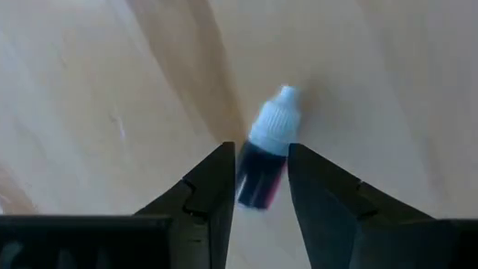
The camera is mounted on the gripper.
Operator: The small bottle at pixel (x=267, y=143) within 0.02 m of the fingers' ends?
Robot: Yes
